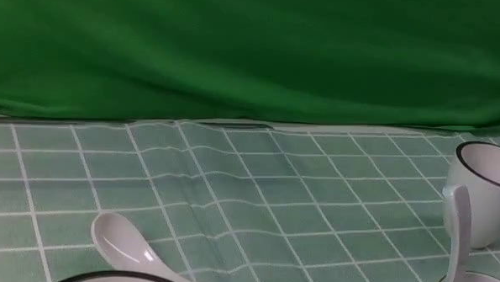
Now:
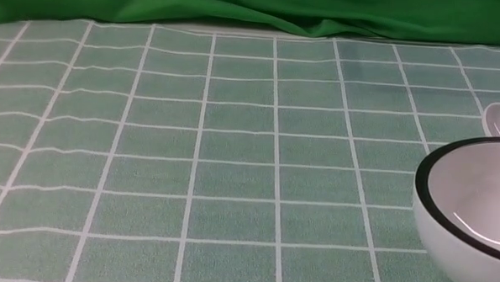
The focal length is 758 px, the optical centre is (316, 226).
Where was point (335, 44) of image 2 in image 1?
out of view
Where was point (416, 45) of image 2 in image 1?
[36, 126]
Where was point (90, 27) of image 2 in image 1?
out of view
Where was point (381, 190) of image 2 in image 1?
out of view
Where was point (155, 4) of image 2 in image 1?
out of view
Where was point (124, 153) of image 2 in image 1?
out of view
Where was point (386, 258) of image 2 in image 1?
out of view
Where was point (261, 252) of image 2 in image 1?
out of view
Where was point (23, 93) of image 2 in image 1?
out of view
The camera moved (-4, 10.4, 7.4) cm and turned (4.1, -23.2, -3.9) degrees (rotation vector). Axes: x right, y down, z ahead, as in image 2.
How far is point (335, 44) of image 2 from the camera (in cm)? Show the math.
Same point in image 1: out of view, so can't triangulate
Estimated depth ≈ 60.8 cm
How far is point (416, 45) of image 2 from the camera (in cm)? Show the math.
Same point in image 1: (36, 126)
Lens distortion: small
Without the rotation = (36, 126) rotated by (-4.1, 23.2, 3.9) degrees = (360, 178)
Parallax in y = 178 − 45 = 133 px
Pixels from centre = 178 − 226 = -48 px
Depth = (focal length × move down − pixels from centre × move ahead) / parallax = (758 × 10.4 − (-48) × 7.4) / 133 = (7883.2 − (-355.2)) / 133 = 8238.4 / 133 = 61.9 cm
